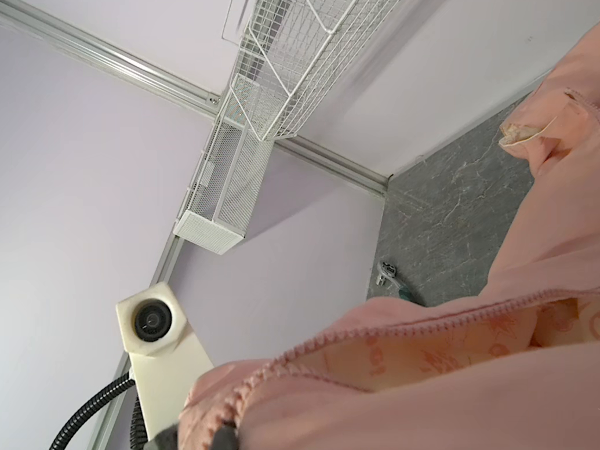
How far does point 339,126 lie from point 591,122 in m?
0.473

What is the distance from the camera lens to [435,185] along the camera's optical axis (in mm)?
717

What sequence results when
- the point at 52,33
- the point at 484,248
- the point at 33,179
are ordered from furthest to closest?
the point at 52,33
the point at 33,179
the point at 484,248

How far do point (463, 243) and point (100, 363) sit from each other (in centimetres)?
58.6

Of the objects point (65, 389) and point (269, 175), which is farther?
point (269, 175)

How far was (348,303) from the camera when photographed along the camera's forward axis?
0.813 meters

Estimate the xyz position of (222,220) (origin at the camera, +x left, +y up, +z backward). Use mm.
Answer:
(124, 8, -606)

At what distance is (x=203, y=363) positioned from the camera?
0.194 meters

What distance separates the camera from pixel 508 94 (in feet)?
2.154

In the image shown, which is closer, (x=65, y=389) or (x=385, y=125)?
(x=65, y=389)

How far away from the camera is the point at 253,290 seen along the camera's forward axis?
746 millimetres

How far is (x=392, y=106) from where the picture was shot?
0.732 metres

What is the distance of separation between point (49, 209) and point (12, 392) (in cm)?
28.4

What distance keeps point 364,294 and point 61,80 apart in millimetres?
721

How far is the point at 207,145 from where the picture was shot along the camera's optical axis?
0.737 meters

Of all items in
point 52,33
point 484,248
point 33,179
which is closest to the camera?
point 484,248

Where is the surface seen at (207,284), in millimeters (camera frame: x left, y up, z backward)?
(176, -104, -715)

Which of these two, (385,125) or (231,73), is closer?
(231,73)

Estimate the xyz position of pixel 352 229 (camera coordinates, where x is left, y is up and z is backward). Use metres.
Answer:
(-0.105, -0.008, -0.868)

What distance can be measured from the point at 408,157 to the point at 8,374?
0.810 m

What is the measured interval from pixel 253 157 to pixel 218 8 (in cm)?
22.3

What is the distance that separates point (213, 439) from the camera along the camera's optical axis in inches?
3.31

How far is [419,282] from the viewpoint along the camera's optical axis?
654mm
